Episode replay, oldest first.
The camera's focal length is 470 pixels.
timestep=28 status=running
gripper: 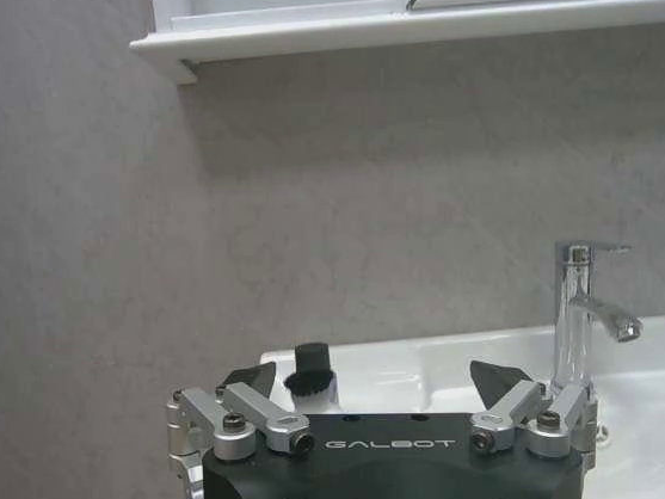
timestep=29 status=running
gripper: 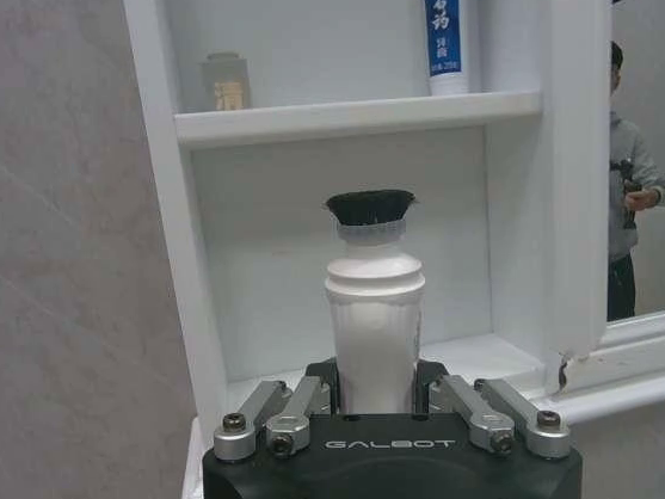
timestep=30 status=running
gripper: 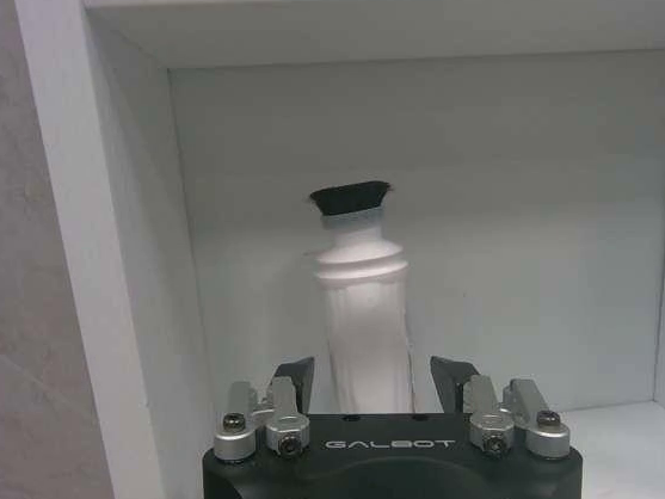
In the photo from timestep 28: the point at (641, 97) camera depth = 23.5 in
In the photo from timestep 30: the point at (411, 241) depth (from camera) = 9.5 in
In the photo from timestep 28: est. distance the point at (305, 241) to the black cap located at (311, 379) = 13.2 in
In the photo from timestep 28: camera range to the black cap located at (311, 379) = 12.1 in
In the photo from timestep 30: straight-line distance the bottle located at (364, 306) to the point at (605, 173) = 6.3 in
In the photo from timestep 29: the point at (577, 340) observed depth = 14.1 in
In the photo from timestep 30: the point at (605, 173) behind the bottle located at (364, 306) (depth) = 2.5 in
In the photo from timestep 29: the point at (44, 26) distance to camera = 14.2 in
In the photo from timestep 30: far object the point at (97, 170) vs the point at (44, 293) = The point at (44, 293)
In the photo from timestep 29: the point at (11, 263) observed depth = 14.8 in
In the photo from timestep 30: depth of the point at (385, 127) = 9.1 in
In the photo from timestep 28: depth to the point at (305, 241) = 24.7 in
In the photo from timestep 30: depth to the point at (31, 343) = 9.6 in
